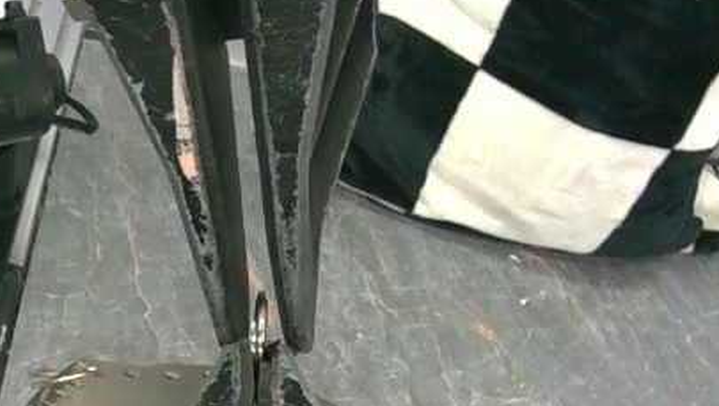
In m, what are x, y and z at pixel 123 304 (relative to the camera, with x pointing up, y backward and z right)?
(-0.066, -0.485, -0.155)

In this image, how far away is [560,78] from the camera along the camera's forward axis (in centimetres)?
56.8

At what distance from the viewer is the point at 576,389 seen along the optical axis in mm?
579

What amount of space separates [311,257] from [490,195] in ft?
1.590

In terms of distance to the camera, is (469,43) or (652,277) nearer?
(469,43)

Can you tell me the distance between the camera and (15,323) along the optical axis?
448 millimetres

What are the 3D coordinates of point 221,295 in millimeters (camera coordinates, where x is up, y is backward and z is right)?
(-18, -146, -27)

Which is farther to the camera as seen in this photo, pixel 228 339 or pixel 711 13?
pixel 711 13

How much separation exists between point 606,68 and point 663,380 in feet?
0.812

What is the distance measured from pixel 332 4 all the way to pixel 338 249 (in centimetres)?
46.4

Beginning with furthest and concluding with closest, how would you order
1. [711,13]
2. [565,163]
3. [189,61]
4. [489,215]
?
[489,215]
[565,163]
[711,13]
[189,61]

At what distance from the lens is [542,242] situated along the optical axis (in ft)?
2.150

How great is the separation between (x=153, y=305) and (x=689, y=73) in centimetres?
39.9

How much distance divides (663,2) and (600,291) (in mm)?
244

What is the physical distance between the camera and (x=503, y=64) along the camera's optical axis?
1.881 feet

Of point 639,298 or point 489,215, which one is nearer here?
point 489,215

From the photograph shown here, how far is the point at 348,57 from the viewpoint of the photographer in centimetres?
17.7

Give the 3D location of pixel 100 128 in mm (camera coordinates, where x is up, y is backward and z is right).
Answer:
(59, -594, -205)

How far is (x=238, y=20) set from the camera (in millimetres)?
141

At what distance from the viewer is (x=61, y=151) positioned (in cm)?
56.4

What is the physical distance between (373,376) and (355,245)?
0.121 metres

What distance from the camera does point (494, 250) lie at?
0.659m

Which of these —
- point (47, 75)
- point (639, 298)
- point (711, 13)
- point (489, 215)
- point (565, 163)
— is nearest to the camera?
point (47, 75)
